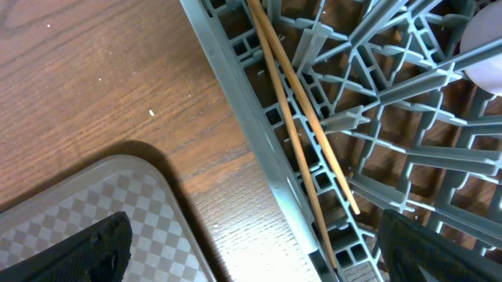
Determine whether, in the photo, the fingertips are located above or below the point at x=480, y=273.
Above.
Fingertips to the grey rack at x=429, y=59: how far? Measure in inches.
8.2 in.
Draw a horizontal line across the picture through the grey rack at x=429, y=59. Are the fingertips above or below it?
Below.
